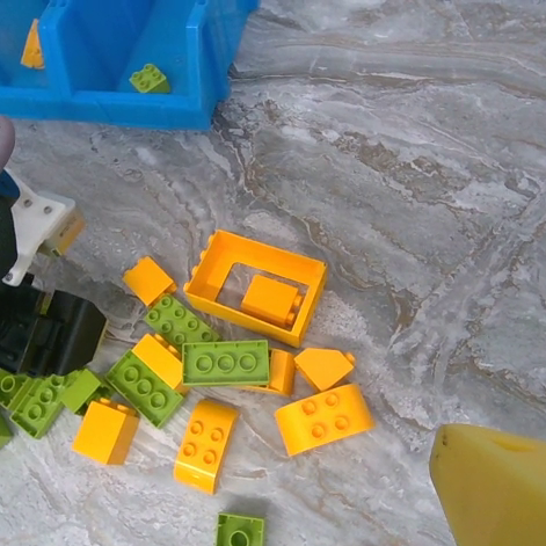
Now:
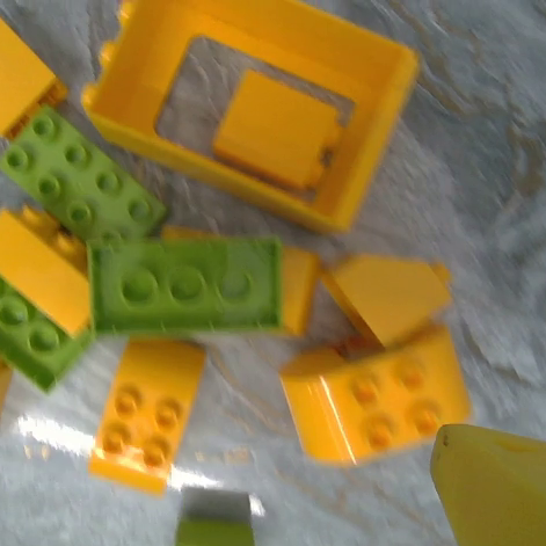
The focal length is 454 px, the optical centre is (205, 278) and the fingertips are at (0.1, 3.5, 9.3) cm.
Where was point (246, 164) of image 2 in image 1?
[257, 314]
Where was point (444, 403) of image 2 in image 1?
[351, 415]
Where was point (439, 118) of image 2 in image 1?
[353, 291]
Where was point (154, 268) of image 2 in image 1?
[211, 355]
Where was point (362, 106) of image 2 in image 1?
[310, 286]
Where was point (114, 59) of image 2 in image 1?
[197, 271]
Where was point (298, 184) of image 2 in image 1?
[282, 323]
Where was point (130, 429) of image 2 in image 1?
[196, 443]
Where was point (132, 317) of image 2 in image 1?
[200, 377]
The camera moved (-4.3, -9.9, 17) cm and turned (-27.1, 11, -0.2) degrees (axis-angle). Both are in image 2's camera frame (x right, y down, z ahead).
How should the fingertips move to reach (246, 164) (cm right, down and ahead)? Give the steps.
In image 1: (257, 314)
Lens distortion: small
Without the rotation = (257, 314) rotated by (27.1, -11, 0.2) degrees = (169, 89)
Disparity in x = 169 − 246 = -77 px
Pixels from centre = 169 − 205 = -36 px
Depth = (focal length × move right − pixels from centre × move ahead) / disparity = (454 × (-4.3) − (-36) × 17) / (-77) = (-1952.2 − (-612)) / (-77) = -1340.2 / (-77) = 17.4 cm
Right of the camera = (x − centre x) × depth / focal length = (246 − 205) × 17.4 / 454 = 1.6 cm
Down from the camera = (y − centre y) × depth / focal length = (164 − 278) × 17.4 / 454 = -4.4 cm
From the fingertips = (right, down, depth) − fingertips = (1.6, -4.4, 17.4) − (0.1, 3.5, 9.3) = (1.5, -7.9, 8.1) cm
Between the fingers? no
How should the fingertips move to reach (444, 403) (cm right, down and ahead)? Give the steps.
In image 1: (351, 415)
Lens distortion: small
Without the rotation = (351, 415) rotated by (27.1, -11, 0.2) degrees = (255, 194)
Disparity in y = 194 − 403 = -209 px
Pixels from centre = 194 − 278 = -84 px
Depth = (focal length × move down − pixels from centre × move ahead) / disparity = (454 × (-9.9) − (-84) × 17) / (-209) = (-4494.6 − (-1428)) / (-209) = -3066.6 / (-209) = 14.7 cm
Right of the camera = (x − centre x) × depth / focal length = (444 − 205) × 14.7 / 454 = 7.7 cm
Down from the camera = (y − centre y) × depth / focal length = (403 − 278) × 14.7 / 454 = 4.0 cm
From the fingertips = (right, down, depth) − fingertips = (7.7, 4.0, 14.7) − (0.1, 3.5, 9.3) = (7.6, 0.5, 5.4) cm
Between the fingers? no
